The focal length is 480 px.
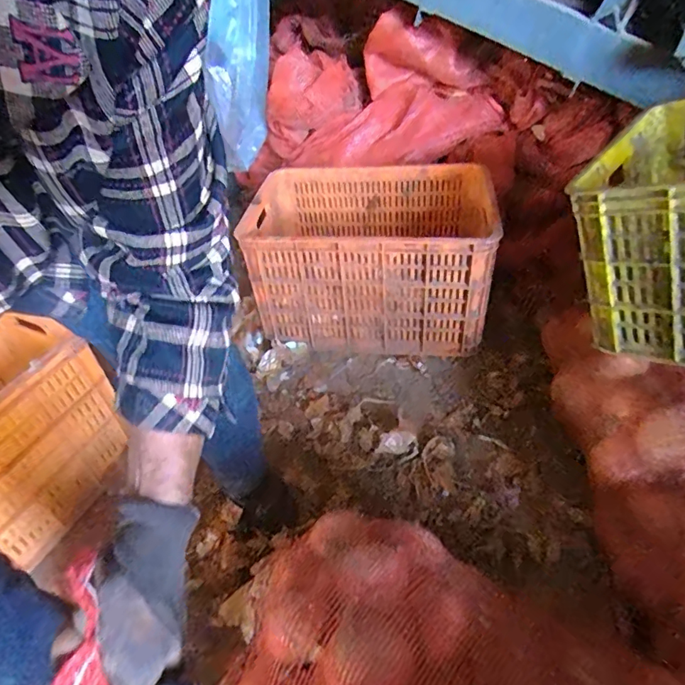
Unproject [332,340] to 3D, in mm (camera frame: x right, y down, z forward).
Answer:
(-23, -5, 1044)

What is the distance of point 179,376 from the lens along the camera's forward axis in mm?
328

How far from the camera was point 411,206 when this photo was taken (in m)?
1.096

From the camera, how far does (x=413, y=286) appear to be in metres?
0.914

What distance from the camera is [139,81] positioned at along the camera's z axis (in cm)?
19.8

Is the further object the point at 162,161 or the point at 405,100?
the point at 405,100

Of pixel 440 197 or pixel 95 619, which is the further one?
pixel 440 197

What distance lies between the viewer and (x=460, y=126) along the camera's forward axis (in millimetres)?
1118

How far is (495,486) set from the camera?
31.07 inches

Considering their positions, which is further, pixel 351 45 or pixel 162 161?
pixel 351 45

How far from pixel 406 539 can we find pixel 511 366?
485 millimetres

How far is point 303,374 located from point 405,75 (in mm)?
760

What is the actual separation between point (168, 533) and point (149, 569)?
0.074ft

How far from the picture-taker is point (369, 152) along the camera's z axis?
4.012 feet

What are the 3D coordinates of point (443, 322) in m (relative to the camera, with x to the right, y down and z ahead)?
(0.203, -0.040, 0.954)

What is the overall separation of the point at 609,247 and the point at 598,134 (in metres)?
0.480

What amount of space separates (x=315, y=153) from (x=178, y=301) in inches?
42.47

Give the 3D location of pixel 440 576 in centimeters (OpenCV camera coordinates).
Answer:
(11.3, 27.1, 55.2)

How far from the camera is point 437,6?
0.947 m

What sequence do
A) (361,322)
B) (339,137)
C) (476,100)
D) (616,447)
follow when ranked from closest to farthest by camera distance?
1. (616,447)
2. (361,322)
3. (476,100)
4. (339,137)

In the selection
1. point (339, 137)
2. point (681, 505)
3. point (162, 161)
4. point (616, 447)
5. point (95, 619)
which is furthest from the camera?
point (339, 137)

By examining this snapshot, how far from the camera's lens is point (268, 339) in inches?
40.68

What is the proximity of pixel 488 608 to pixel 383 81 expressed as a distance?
113.3 cm
